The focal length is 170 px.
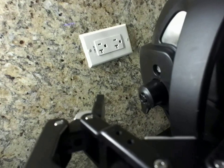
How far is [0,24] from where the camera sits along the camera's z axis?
30.4 centimetres

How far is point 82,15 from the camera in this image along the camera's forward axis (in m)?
0.368

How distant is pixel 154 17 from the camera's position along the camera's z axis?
1.490 feet

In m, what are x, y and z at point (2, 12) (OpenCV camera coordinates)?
(-0.189, -0.124, 0.304)

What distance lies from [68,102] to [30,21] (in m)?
0.171

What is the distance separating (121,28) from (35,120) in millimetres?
272

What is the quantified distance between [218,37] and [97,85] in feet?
1.014

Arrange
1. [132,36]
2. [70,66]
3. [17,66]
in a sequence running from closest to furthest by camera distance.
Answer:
[17,66]
[70,66]
[132,36]

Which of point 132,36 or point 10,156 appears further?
point 132,36

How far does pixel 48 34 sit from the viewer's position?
13.39 inches

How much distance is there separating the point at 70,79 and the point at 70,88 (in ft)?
0.067

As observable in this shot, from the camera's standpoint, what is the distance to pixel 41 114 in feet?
1.130

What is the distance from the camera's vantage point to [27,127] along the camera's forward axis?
336 mm

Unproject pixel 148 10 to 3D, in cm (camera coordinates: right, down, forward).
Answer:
(9.6, -19.2, 44.4)

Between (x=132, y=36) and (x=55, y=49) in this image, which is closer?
(x=55, y=49)

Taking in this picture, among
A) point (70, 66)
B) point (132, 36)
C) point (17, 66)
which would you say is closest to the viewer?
point (17, 66)

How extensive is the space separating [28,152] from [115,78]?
0.236m

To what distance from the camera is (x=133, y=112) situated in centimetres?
44.9

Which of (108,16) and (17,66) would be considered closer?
(17,66)

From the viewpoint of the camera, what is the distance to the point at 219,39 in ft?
0.340

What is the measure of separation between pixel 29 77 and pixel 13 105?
0.058m

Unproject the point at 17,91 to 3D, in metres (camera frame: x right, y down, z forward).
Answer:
(-0.174, 0.013, 0.323)

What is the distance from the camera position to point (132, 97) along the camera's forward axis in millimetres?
442
